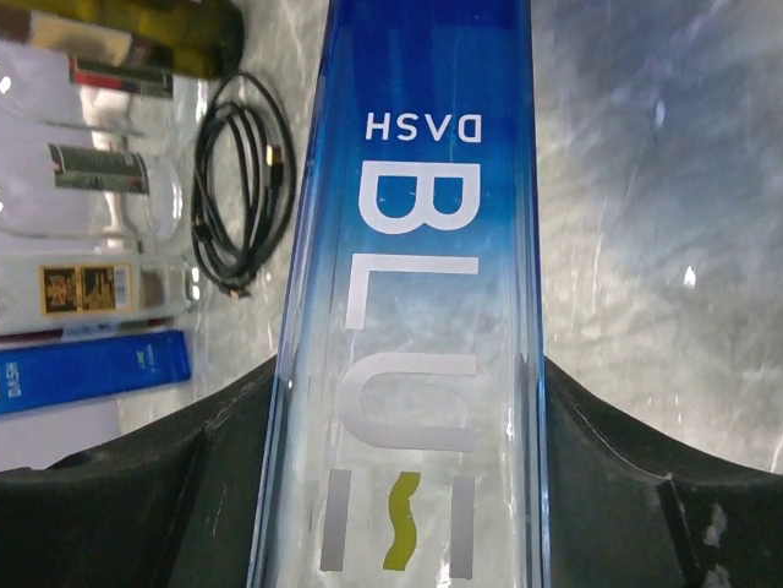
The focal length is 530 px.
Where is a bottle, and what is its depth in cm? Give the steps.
Location: (51, 190)
Endpoints: (42, 236), (45, 145)
Size in pixels = √((45 − 42)² + (236 − 145)²) = 91 px
True size ≈ 8.6 cm
Depth = focal length × true size / size in pixels = 530 × 8.6 / 91 = 50.1 cm
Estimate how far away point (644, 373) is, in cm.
22.2
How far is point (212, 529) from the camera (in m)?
0.078
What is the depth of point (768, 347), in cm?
18.9
